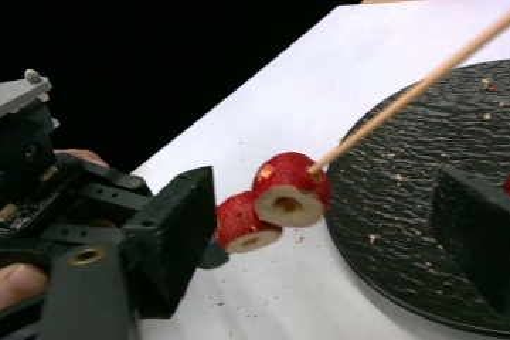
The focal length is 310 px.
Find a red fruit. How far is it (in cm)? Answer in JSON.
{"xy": [245, 234], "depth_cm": 12.7}
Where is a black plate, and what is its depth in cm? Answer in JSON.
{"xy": [507, 129], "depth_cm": 21.1}
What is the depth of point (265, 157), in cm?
34.4
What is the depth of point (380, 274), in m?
0.174
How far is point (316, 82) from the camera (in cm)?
40.8
